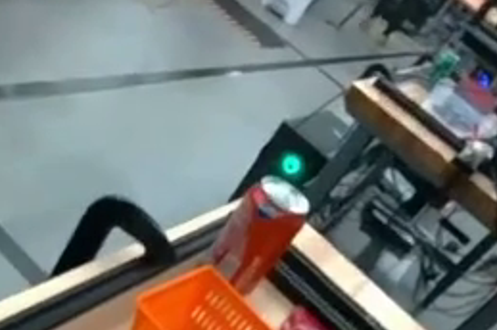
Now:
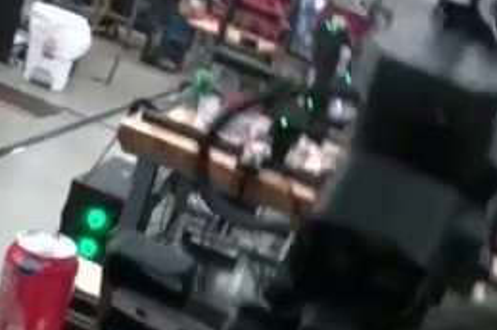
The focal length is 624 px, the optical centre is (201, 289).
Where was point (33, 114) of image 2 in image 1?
[259, 41]
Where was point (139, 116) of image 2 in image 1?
[371, 81]
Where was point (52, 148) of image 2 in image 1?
[266, 81]
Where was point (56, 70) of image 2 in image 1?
[295, 2]
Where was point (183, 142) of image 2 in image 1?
[406, 121]
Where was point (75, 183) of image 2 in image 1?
[285, 125]
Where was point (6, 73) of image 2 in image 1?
out of view
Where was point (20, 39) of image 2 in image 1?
out of view
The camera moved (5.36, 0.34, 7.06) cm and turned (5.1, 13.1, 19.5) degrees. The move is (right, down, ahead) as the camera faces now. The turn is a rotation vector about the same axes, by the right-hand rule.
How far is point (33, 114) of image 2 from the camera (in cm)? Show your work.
Match in image 1: (259, 41)
Lens distortion: small
Corrected for the turn = (259, 41) rotated by (-5.1, -13.1, -19.5) degrees = (42, 117)
Shift in x = 42 - 33 = 9 px, too small to triangulate
Estimated depth ≈ 452.4 cm
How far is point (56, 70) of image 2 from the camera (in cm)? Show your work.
Match in image 1: (295, 2)
Lens distortion: small
Corrected for the turn = (295, 2) rotated by (-5.1, -13.1, -19.5) degrees = (64, 73)
Shift in x = 64 - 56 = 8 px, too small to triangulate
Estimated depth ≈ 515.5 cm
